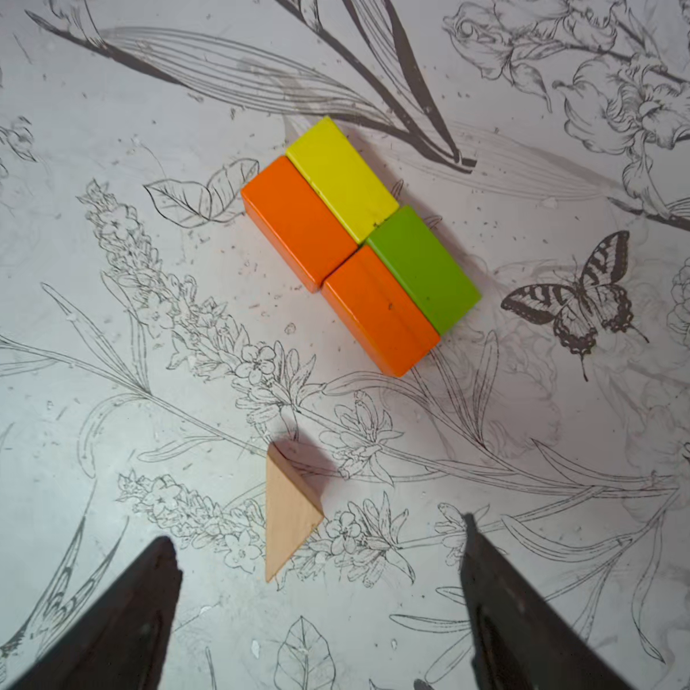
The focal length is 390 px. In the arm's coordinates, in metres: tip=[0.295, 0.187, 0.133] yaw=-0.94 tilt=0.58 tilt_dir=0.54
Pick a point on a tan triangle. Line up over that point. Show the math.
Tan triangle: pixel (295, 513)
Where the gripper would land: (307, 461)
Error right in the image: about -0.006 m
Error up in the image: about -0.018 m
Image right, in the arm's axes = (cos(yaw), sin(yaw)) = (cos(-0.94), sin(-0.94)) = (0.590, -0.808)
Image up, in the arm's axes = (-sin(yaw), cos(yaw)) = (0.808, 0.590)
Move = error right * image right + error up * image up = -0.006 * (0.590, -0.808) + (-0.018) * (0.808, 0.590) = (-0.018, -0.006) m
Target = tip + move = (0.295, 0.187) + (-0.018, -0.006) = (0.277, 0.181) m
Distance to move = sqrt((-0.018)^2 + (-0.006)^2) = 0.019 m
Lined up already (within 0.02 m)? 0.019 < 0.02, so yes
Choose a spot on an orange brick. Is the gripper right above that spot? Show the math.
Orange brick: pixel (394, 334)
Where the gripper would land: (307, 461)
Error right in the image: about 0.043 m
Error up in the image: about 0.064 m
Image right, in the arm's axes = (cos(yaw), sin(yaw)) = (cos(-0.94), sin(-0.94)) = (0.590, -0.808)
Image up, in the arm's axes = (-sin(yaw), cos(yaw)) = (0.808, 0.590)
Move = error right * image right + error up * image up = 0.043 * (0.590, -0.808) + 0.064 * (0.808, 0.590) = (0.077, 0.003) m
Target = tip + move = (0.295, 0.187) + (0.077, 0.003) = (0.372, 0.190) m
Distance to move = sqrt(0.077^2 + 0.003^2) = 0.077 m
Lined up (within 0.02 m)? 0.077 >= 0.02, so no
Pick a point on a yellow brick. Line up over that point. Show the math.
Yellow brick: pixel (322, 154)
Where the gripper would land: (307, 461)
Error right in the image: about 0.004 m
Error up in the image: about 0.150 m
Image right, in the arm's axes = (cos(yaw), sin(yaw)) = (cos(-0.94), sin(-0.94)) = (0.590, -0.808)
Image up, in the arm's axes = (-sin(yaw), cos(yaw)) = (0.808, 0.590)
Move = error right * image right + error up * image up = 0.004 * (0.590, -0.808) + 0.150 * (0.808, 0.590) = (0.124, 0.085) m
Target = tip + move = (0.295, 0.187) + (0.124, 0.085) = (0.419, 0.272) m
Distance to move = sqrt(0.124^2 + 0.085^2) = 0.150 m
Lined up already (within 0.02 m)? 0.150 >= 0.02, so no
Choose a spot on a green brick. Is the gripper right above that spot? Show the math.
Green brick: pixel (410, 250)
Where the gripper would land: (307, 461)
Error right in the image: about 0.051 m
Error up in the image: about 0.105 m
Image right, in the arm's axes = (cos(yaw), sin(yaw)) = (cos(-0.94), sin(-0.94)) = (0.590, -0.808)
Image up, in the arm's axes = (-sin(yaw), cos(yaw)) = (0.808, 0.590)
Move = error right * image right + error up * image up = 0.051 * (0.590, -0.808) + 0.105 * (0.808, 0.590) = (0.115, 0.021) m
Target = tip + move = (0.295, 0.187) + (0.115, 0.021) = (0.410, 0.208) m
Distance to move = sqrt(0.115^2 + 0.021^2) = 0.117 m
Lined up (within 0.02 m)? 0.117 >= 0.02, so no
